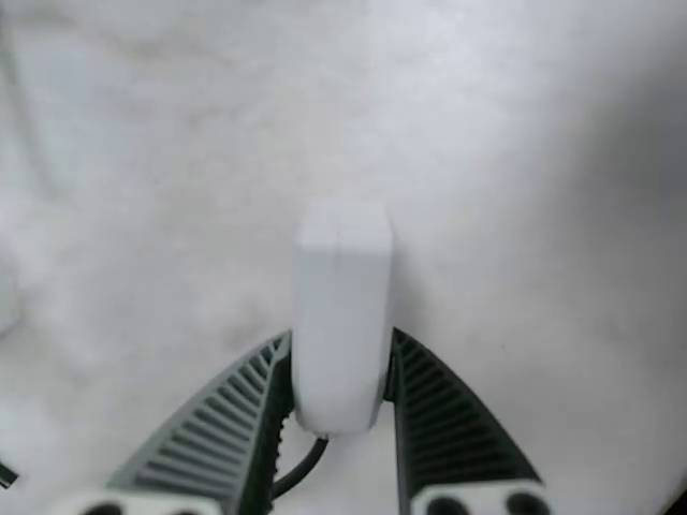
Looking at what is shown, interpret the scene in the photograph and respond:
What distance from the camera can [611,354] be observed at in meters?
0.141

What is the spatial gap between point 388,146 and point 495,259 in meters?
0.043

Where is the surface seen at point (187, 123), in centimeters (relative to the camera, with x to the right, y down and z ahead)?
(-4.2, -3.6, 12.9)

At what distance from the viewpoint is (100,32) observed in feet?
0.407

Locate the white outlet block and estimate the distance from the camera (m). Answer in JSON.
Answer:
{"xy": [341, 279], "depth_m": 0.101}

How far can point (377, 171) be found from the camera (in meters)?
0.130

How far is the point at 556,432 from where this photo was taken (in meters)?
0.151

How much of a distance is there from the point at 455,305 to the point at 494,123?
0.051m

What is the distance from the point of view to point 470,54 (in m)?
0.119

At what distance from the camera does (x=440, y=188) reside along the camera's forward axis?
130mm

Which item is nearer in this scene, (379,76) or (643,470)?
(379,76)

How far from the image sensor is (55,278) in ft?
0.479

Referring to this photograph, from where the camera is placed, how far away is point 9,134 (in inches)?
5.26

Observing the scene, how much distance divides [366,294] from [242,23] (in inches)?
2.96

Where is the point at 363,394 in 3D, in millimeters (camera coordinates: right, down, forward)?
(4, 31, 110)

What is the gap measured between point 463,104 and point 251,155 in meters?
0.057
